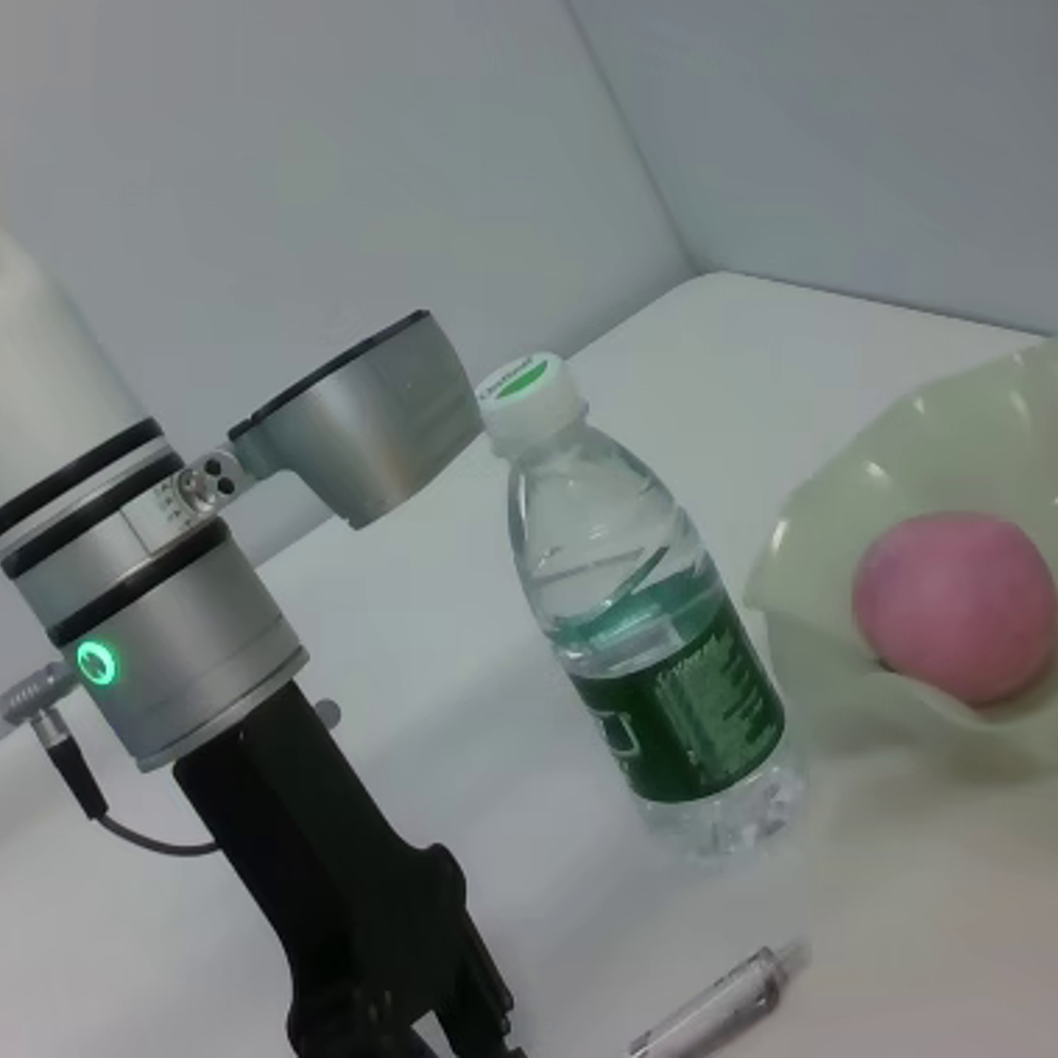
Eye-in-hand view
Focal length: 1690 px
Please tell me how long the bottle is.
18.1 centimetres.
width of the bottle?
5.8 centimetres.
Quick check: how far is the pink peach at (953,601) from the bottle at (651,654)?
9.9 centimetres.
